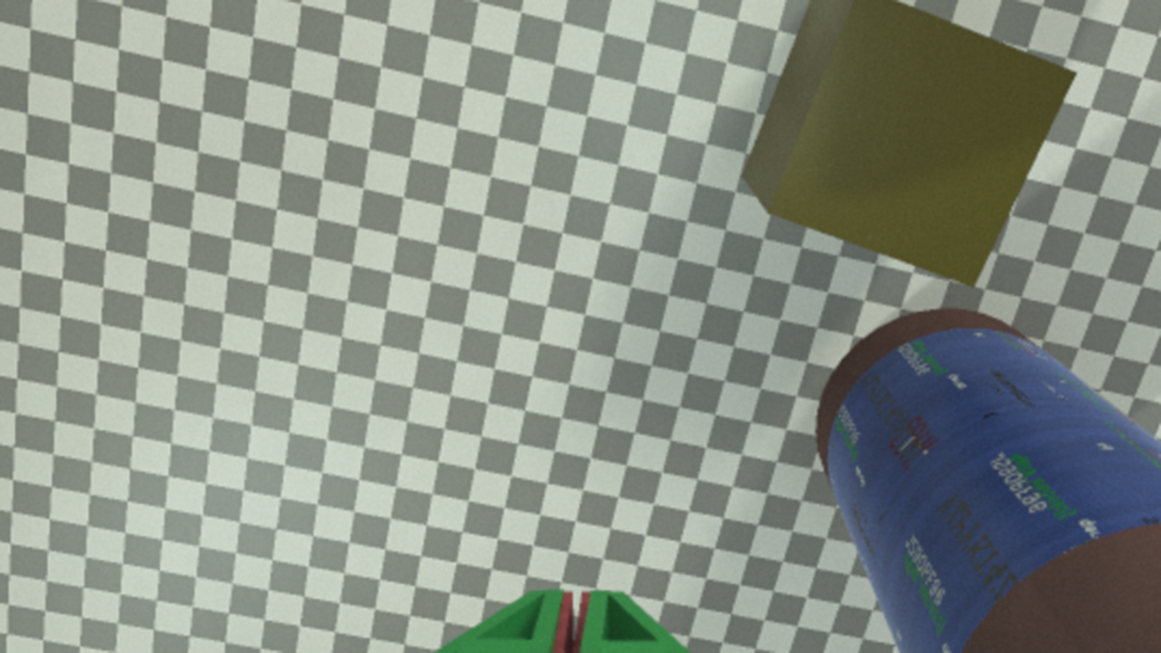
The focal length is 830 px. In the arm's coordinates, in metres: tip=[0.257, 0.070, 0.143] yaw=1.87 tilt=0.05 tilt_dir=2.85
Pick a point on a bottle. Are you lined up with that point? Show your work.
Bottle: pixel (1045, 511)
Where the gripper would land: (612, 325)
Offset right in the image ≈ 0.068 m
Offset up in the image ≈ 0.001 m
Image right, in the arm's axes = (cos(yaw), sin(yaw)) = (cos(1.87), sin(1.87)) = (-0.295, 0.956)
Image up, in the arm's axes = (-sin(yaw), cos(yaw)) = (-0.956, -0.295)
Move = offset right * image right + offset up * image up = 0.068 * (-0.295, 0.956) + 0.001 * (-0.956, -0.295) = (-0.021, 0.065) m
New position = tip + move = (0.257, 0.070) + (-0.021, 0.065) = (0.236, 0.135) m
Length of the move = sqrt((-0.021)^2 + 0.065^2) = 0.068 m
Lined up (within 0.02 m)? 0.068 >= 0.02, so no
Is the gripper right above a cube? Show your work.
Cube: pixel (902, 132)
Where the gripper would land: (612, 325)
Offset right in the image ≈ 0.055 m
Offset up in the image ≈ 0.052 m
Image right, in the arm's axes = (cos(yaw), sin(yaw)) = (cos(1.87), sin(1.87)) = (-0.295, 0.956)
Image up, in the arm's axes = (-sin(yaw), cos(yaw)) = (-0.956, -0.295)
Move = offset right * image right + offset up * image up = 0.055 * (-0.295, 0.956) + 0.052 * (-0.956, -0.295) = (-0.066, 0.037) m
New position = tip + move = (0.257, 0.070) + (-0.066, 0.037) = (0.191, 0.107) m
Length of the move = sqrt((-0.066)^2 + 0.037^2) = 0.076 m
Lined up (within 0.02 m)? 0.076 >= 0.02, so no
